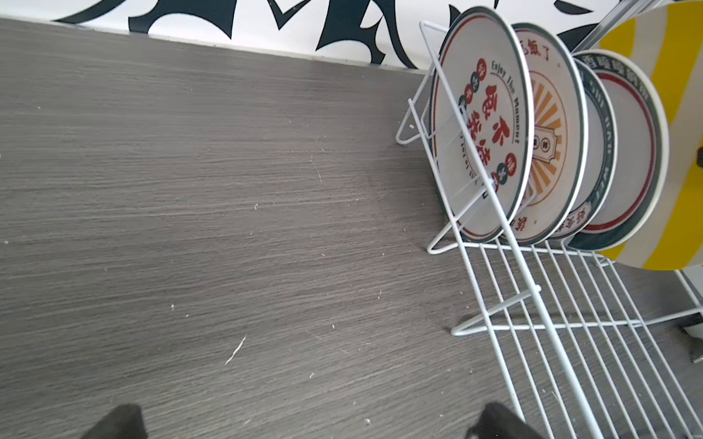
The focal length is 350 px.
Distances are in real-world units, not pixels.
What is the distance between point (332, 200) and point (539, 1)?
0.523 m

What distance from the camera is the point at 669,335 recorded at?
0.492 metres

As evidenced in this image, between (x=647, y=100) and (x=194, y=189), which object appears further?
(x=647, y=100)

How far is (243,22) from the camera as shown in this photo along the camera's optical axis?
44.6 centimetres

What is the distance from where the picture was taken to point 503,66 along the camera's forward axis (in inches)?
12.58

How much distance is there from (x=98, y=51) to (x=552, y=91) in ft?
1.404

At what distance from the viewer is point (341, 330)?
30.1cm

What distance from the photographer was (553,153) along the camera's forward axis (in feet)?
1.069

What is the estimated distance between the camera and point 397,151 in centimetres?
46.3

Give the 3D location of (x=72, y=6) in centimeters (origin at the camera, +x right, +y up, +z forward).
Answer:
(-30.6, 22.0, 35.0)

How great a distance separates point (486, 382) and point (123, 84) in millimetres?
442

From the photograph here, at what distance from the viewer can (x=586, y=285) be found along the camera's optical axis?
0.482 m

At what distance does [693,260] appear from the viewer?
36.4 cm

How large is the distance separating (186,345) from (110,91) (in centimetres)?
24.7

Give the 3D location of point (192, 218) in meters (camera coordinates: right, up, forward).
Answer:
(-0.139, 0.001, 0.290)

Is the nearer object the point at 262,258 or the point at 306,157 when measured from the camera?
the point at 262,258

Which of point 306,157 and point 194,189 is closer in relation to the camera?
point 194,189
